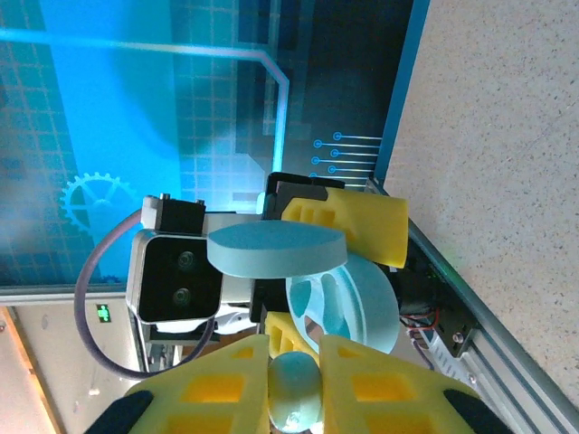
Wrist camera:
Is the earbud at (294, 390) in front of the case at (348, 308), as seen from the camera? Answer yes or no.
yes
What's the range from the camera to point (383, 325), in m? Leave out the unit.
0.105
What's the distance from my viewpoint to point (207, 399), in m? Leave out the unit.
0.071
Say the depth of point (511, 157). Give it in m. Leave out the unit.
0.396
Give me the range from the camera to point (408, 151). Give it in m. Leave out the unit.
0.618
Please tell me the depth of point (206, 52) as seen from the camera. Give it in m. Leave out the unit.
0.612
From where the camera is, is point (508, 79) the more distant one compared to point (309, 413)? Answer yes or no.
yes
